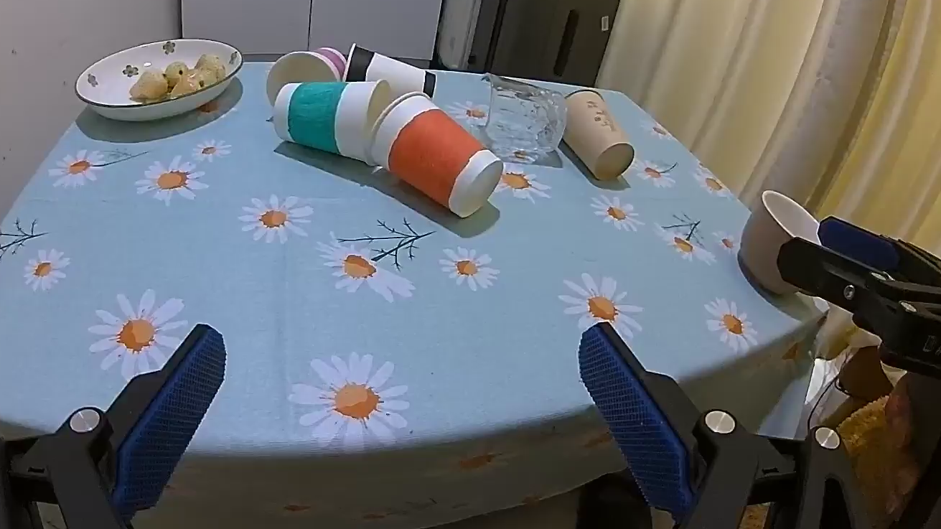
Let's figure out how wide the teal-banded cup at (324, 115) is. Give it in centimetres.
5.9
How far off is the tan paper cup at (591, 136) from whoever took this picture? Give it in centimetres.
42.1
